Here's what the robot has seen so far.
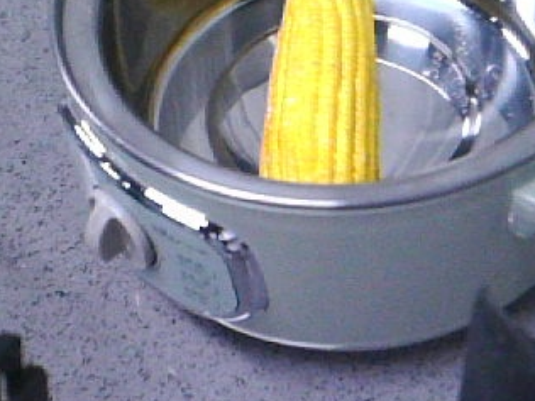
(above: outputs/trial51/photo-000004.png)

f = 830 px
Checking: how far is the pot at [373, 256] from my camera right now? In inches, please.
11.7 in.
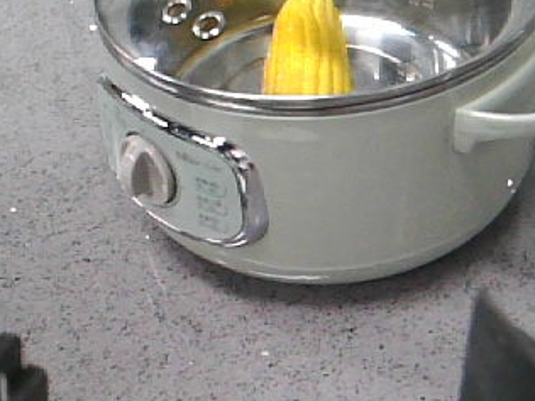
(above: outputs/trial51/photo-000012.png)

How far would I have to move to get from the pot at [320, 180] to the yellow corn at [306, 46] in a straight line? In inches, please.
4.5 in.
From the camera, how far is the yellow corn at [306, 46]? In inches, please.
18.4 in.
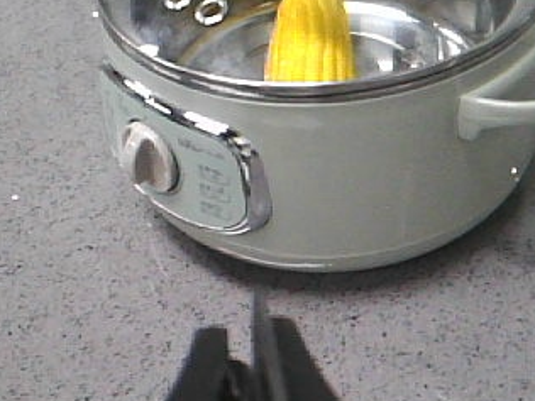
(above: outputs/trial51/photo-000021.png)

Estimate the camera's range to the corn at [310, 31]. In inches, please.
18.4 in.
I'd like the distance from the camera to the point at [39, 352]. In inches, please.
17.4 in.
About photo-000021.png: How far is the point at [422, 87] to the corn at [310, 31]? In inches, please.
4.8 in.
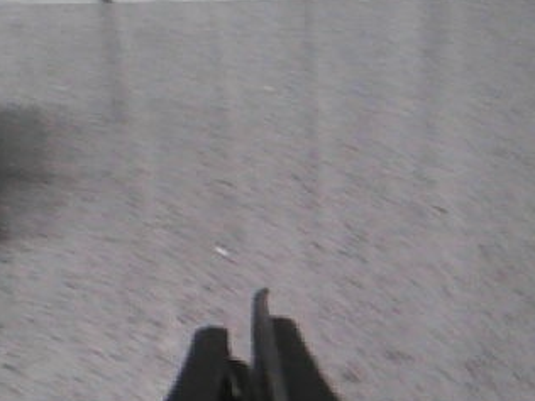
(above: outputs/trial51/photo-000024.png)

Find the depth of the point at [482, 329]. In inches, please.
14.4 in.
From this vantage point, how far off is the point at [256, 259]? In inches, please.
16.6 in.
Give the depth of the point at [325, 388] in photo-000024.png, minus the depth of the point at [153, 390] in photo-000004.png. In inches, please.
-11.6 in.
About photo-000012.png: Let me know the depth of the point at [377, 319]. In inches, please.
17.6 in.
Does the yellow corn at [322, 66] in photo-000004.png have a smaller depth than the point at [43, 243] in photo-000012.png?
Yes.
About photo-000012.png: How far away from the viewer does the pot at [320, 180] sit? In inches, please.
15.1 in.
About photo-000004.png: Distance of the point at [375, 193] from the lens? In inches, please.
10.9 in.
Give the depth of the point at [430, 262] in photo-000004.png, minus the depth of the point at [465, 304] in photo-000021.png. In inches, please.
-5.4 in.
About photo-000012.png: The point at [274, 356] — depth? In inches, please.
17.1 in.
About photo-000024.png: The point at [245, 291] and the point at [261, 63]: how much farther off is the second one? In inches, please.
9.4 in.
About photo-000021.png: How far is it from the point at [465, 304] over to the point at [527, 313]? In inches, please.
1.2 in.
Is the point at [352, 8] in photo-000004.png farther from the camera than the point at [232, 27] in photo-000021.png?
No.
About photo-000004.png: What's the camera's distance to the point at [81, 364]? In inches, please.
15.7 in.
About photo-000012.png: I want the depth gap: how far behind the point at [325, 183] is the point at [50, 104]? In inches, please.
8.6 in.
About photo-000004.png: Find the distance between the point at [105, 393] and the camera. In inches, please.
15.4 in.
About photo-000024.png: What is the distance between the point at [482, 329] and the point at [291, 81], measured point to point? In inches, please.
11.3 in.
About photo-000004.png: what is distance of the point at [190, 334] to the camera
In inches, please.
15.9 in.
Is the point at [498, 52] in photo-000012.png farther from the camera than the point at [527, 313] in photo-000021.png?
No.
